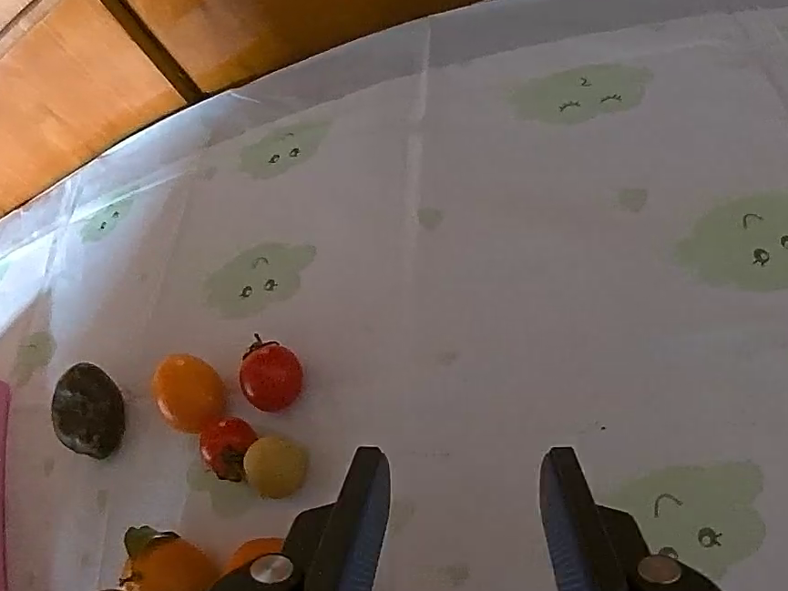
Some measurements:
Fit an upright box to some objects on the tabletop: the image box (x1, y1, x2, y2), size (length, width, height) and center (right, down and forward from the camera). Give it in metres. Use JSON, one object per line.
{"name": "yellow round fruit", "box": [243, 435, 309, 499], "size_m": [0.023, 0.020, 0.018], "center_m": [-0.048, 0.069, 0.216]}
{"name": "small orange fruit", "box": [151, 353, 227, 434], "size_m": [0.031, 0.031, 0.028], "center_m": [-0.094, 0.047, 0.248]}

